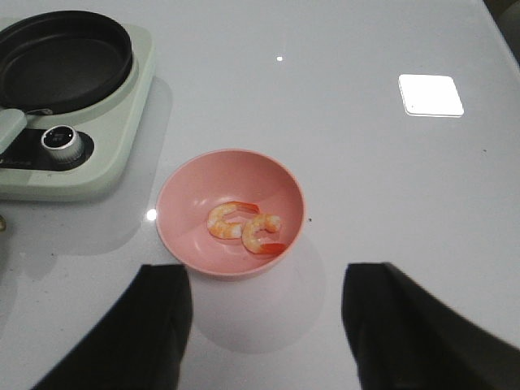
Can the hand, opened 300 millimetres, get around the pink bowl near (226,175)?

yes

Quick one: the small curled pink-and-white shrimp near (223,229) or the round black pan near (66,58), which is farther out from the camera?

the round black pan

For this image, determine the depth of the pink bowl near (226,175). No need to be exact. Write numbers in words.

four hundred six millimetres

